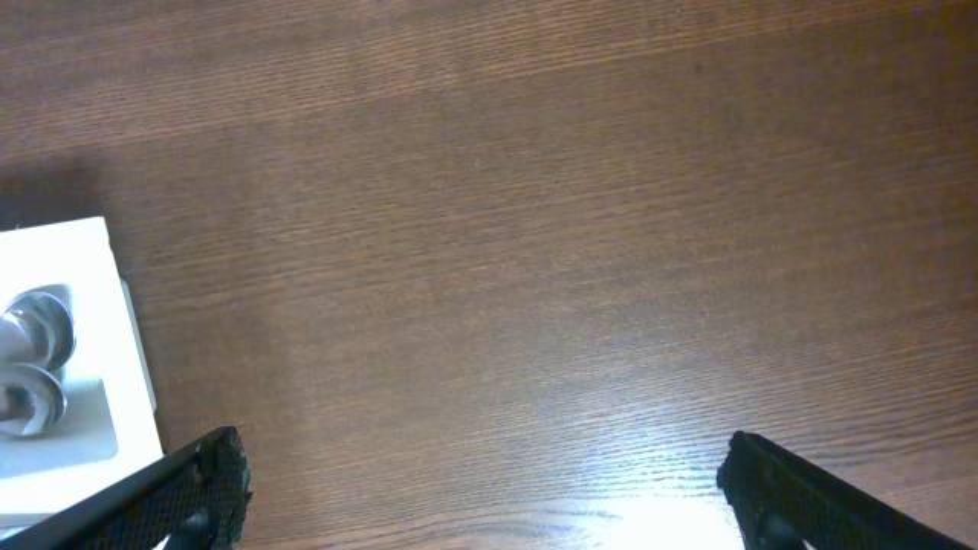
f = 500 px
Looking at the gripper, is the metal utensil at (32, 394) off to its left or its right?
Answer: left
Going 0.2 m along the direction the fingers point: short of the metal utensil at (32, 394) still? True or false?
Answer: False
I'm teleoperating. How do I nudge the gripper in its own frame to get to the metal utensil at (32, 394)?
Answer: Left by 0.229 m, down by 0.088 m and forward by 0.127 m
